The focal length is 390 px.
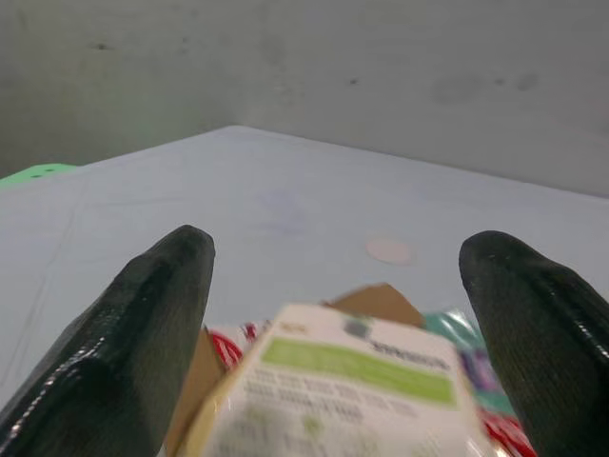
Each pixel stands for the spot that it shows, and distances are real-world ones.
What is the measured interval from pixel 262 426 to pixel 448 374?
0.285 feet

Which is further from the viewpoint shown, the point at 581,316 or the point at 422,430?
the point at 422,430

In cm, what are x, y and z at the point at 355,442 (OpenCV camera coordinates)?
(1.9, 8.0, 14.0)

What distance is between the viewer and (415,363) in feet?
0.58

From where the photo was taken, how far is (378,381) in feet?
0.54

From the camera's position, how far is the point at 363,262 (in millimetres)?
360

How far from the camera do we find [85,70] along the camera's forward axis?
36.47 inches

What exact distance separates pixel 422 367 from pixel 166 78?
0.88m

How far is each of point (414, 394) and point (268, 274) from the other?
180 mm

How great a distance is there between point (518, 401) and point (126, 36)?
1.01 m

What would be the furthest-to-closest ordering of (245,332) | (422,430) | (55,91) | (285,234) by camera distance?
(55,91)
(285,234)
(245,332)
(422,430)

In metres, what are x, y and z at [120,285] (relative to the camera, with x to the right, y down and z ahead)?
(-0.032, 0.011, 0.068)

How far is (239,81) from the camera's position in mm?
850

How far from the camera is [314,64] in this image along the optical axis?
83.0 cm

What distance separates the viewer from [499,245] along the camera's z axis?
89 mm

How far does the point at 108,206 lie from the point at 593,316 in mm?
424

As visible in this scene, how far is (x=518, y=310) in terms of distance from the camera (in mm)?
76

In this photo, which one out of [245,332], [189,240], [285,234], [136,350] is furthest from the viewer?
[285,234]

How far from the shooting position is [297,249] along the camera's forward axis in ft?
1.20

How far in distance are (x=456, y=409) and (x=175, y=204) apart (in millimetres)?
352

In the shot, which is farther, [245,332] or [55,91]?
[55,91]

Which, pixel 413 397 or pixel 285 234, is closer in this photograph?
pixel 413 397

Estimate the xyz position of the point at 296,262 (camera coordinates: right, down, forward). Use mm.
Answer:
(-7, 35, 346)
